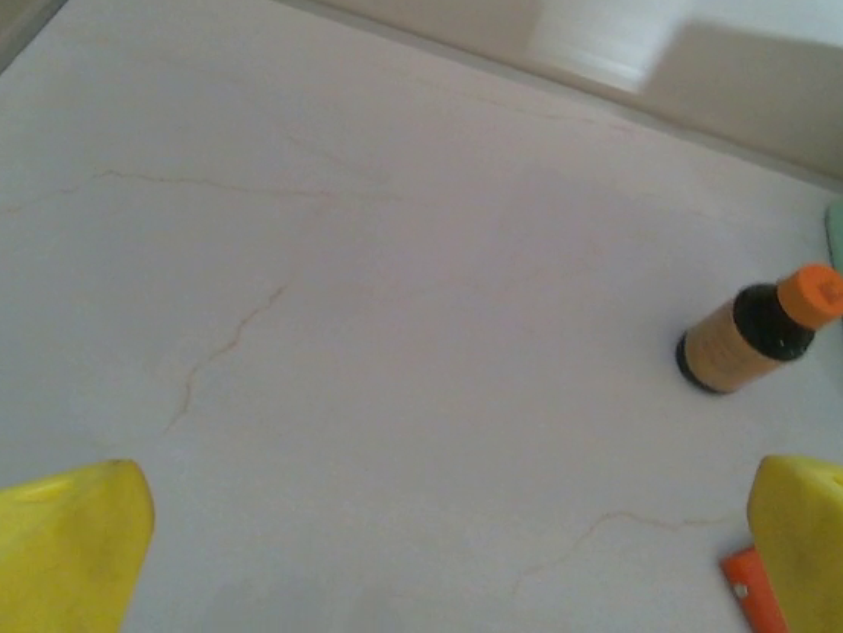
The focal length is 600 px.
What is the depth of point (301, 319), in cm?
32.2
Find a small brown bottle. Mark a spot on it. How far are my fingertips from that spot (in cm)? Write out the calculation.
Where the fingertips would meet: pixel (448, 489), depth ≈ 9.4 cm
Small brown bottle: pixel (764, 328), depth ≈ 29.9 cm
Forward = object depth − fingertip depth = 29.9 − 9.4 = 20.5 cm
Right of the fingertips ≈ 16.2 cm
Down from the fingertips ≈ -0.3 cm
Total distance = √(forward² + right² + down²) = √(20.5² + 16.2² + (-0.3)²) = 26.1 cm
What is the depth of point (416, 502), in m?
0.290
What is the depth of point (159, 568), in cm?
25.4
